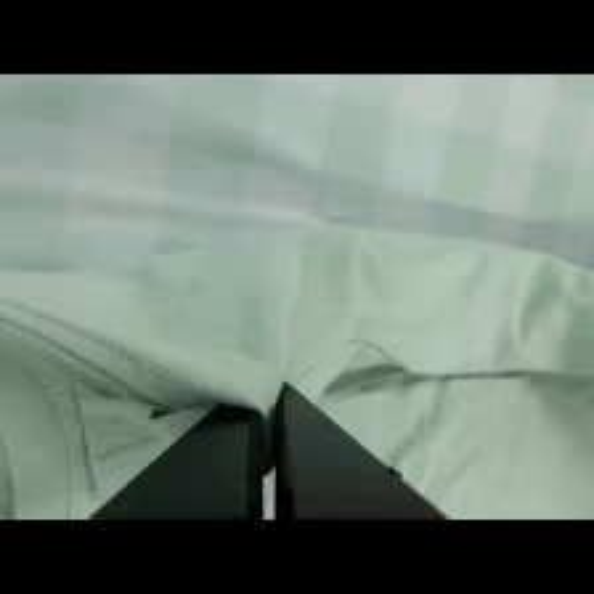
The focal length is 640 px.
### The surface at (359, 141) to the surface at (234, 202), how far? (in millimetres) Use a full sentence.
The actual distance between the surface at (359, 141) and the surface at (234, 202) is close to 77 mm.

### i need the depth for the surface at (576, 118)
(in millimetres) Use a full sentence.
In this image, the depth of the surface at (576, 118) is roughly 402 mm.

### Find the distance between the surface at (409, 118) and the camera. (in millimetres) Use a full sentence.
Judging by eye, the surface at (409, 118) is 334 mm from the camera.

### For this image, is the surface at (359, 141) less than 500 mm away from the camera? Return a boolean.
true

### What's farther from the viewpoint: the surface at (234, 202) or the surface at (475, 232)? Use a full sentence.
Depth comparison of the surface at (234, 202) and the surface at (475, 232): the farther is the surface at (475, 232).

### How far apart, point to point, are the surface at (261, 96) and the surface at (316, 139)? (in millimetres) Use a full sentence.
The direct distance between the surface at (261, 96) and the surface at (316, 139) works out to 36 mm.

### distance from camera to the surface at (316, 139)? (in millimetres) Use a full sentence.
The estimated depth of the surface at (316, 139) from the camera is 307 mm.

### Give me the range from the camera to the surface at (261, 96). (in millimetres) Use a full sentence.
The surface at (261, 96) has a depth from the camera of 288 mm.

